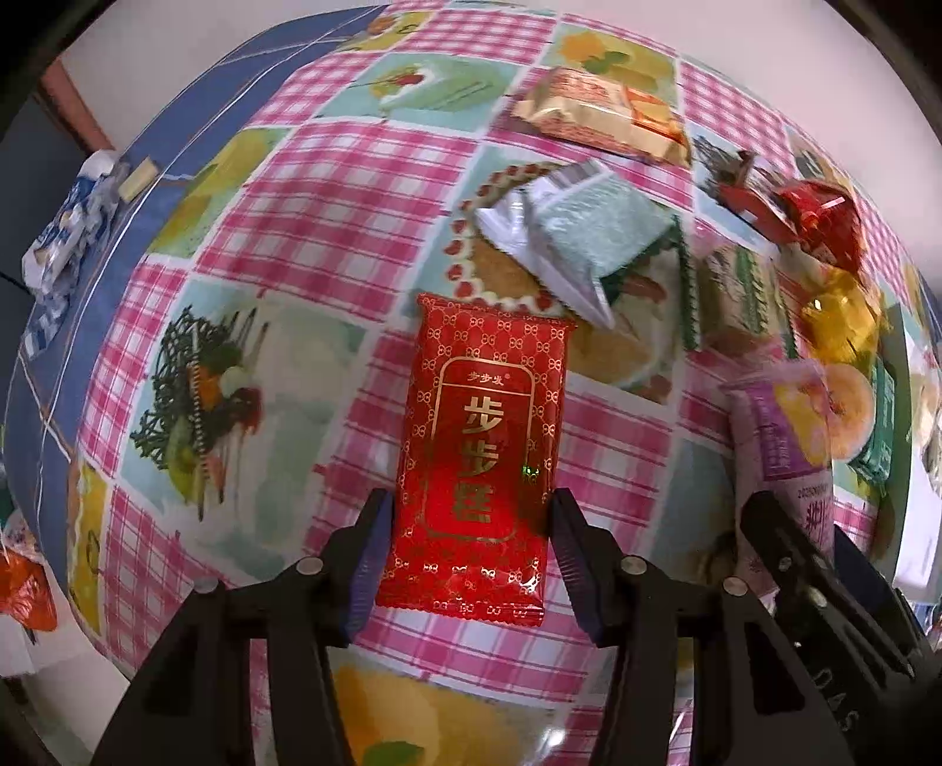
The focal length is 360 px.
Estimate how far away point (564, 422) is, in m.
0.131
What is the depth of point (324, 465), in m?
0.127
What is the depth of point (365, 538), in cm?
9.0
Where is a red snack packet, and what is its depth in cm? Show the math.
Location: (488, 373)
Opposite edges: (401, 449), (553, 470)
Size in pixels = √((553 - 401)² + (470 - 449)²) = 153 px
True size ≈ 5.2 cm
Distance = focal length · true size / size in pixels = 360 · 5.2 / 153 = 12.2 cm
